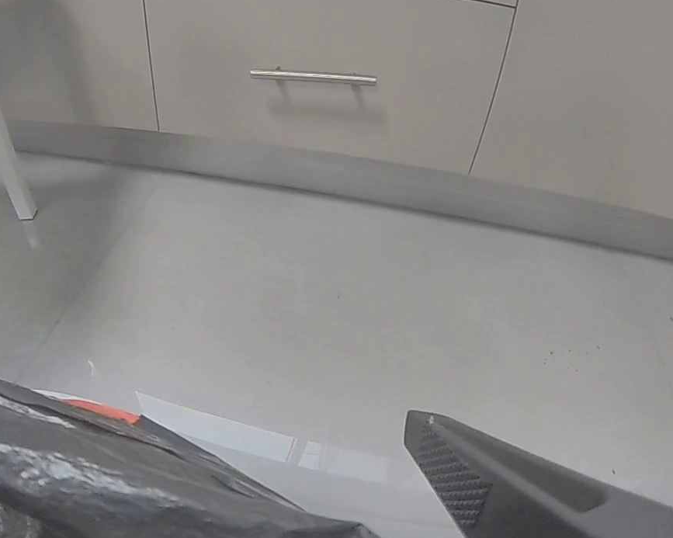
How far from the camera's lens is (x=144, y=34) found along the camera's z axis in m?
0.430

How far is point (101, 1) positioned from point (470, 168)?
550 mm

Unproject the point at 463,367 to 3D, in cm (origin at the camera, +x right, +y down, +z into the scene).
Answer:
(14.8, 11.2, 47.5)

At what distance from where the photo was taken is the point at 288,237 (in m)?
0.582

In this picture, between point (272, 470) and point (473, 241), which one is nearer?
point (272, 470)

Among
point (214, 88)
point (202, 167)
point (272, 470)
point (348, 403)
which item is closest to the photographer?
point (272, 470)

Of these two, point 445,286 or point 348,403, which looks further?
point 445,286

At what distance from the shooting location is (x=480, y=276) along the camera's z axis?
0.588 m

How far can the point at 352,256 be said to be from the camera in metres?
0.574

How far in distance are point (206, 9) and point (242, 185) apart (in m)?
0.301

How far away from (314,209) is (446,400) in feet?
1.126

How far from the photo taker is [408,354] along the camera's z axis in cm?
47.5

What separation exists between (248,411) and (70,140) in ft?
1.997

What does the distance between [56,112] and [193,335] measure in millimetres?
450

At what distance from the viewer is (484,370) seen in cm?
47.6

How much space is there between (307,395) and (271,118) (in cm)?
35.2

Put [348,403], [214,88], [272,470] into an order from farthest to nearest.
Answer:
[214,88] > [348,403] > [272,470]

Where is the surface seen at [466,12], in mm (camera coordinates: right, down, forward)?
(162, -277, 408)

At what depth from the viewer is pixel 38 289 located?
42.8 centimetres

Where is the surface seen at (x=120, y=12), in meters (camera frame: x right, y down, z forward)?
(-0.265, -0.338, 0.407)

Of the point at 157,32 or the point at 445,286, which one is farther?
the point at 445,286

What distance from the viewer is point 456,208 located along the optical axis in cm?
66.6

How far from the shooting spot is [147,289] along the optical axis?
0.468 meters
